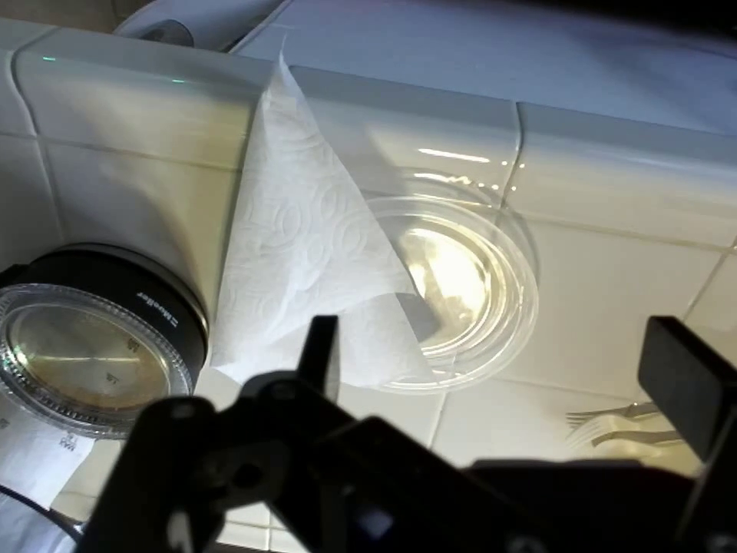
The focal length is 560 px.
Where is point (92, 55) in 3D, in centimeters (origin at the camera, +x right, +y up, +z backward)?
(-17.0, 13.6, -35.3)

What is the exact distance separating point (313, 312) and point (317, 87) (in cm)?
17.4

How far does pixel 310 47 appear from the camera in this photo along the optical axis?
477 millimetres

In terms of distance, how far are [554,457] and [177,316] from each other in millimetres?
356

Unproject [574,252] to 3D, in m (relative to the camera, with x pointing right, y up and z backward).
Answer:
(0.140, 0.016, -0.379)

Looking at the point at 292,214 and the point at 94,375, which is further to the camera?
the point at 94,375

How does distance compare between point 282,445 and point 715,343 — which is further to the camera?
point 715,343

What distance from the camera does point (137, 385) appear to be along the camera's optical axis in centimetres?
44.2

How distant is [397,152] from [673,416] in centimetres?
24.4

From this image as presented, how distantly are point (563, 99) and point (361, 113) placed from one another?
7.22 inches

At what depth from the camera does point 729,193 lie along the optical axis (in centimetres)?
33.9

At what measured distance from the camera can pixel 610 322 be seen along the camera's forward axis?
1.356 feet

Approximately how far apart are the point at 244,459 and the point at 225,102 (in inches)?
10.98

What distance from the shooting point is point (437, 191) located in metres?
0.364

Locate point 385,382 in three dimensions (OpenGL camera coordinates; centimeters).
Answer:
(1.5, -9.1, -48.0)

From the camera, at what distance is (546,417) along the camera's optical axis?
1.591 feet

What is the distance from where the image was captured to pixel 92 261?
403mm

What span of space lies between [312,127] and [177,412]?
268mm

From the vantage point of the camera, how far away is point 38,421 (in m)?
0.467

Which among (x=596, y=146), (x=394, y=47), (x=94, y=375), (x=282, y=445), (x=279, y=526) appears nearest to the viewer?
(x=282, y=445)

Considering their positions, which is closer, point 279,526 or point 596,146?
point 596,146

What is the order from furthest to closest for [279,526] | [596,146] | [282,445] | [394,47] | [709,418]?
[279,526] → [394,47] → [596,146] → [709,418] → [282,445]

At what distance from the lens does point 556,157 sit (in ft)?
1.114
